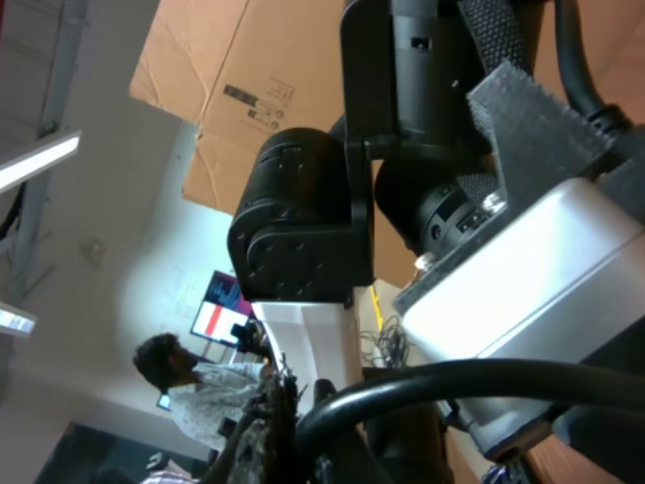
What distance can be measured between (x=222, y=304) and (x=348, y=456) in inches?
130.90

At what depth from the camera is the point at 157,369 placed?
2.080 meters

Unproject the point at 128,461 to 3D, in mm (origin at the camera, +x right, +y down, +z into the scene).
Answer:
(-2124, 2404, 4672)

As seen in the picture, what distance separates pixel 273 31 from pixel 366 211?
74.5 cm

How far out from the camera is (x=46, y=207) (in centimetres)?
393.0

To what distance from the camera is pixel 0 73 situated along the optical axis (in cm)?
328.2

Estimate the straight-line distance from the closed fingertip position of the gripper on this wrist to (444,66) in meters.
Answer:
0.122

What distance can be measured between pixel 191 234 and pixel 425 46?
4.116 meters

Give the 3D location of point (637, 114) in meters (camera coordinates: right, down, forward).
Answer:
(0.522, -0.210, 0.732)

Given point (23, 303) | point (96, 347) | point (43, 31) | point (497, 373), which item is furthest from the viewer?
point (96, 347)

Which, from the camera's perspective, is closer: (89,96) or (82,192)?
(89,96)

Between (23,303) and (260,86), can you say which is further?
(23,303)

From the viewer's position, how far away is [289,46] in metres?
0.825

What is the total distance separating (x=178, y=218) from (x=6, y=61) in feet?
5.853

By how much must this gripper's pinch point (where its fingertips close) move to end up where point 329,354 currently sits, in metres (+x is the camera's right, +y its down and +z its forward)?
(0.007, 0.029, 0.151)

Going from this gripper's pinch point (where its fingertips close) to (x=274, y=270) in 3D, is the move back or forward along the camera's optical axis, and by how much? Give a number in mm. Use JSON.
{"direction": "forward", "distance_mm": 106}

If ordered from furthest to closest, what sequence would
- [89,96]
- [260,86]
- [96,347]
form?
[96,347] > [89,96] > [260,86]

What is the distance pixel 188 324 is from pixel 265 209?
454.4 cm

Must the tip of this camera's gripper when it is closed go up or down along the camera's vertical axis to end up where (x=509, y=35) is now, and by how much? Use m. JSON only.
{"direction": "up", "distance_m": 0.100}

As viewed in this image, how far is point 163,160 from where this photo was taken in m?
3.793

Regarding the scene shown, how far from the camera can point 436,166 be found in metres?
0.178

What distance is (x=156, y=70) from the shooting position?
827 mm

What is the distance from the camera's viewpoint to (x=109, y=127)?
3.672 meters

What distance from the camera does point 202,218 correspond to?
13.162 ft

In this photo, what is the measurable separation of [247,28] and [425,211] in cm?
76.0

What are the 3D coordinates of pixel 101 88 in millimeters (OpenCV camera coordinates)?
(-1848, -1286, 3554)

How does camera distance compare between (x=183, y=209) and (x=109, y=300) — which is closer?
(x=183, y=209)
